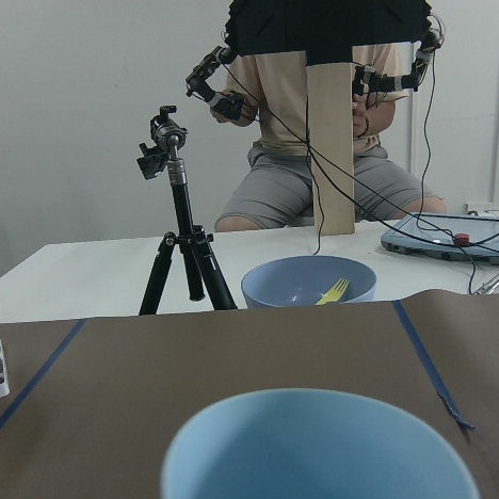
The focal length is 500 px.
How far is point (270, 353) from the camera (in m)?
0.525
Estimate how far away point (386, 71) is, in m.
1.464
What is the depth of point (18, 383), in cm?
50.9
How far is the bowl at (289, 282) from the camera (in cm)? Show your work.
Actual size ≈ 19.7 cm
Opposite edges: (241, 284), (376, 276)
Size in pixels = √((376 − 241)² + (284 − 276)²) = 135 px
Depth = focal length × actual size / size in pixels = 500 × 19.7 / 135 = 73.0 cm
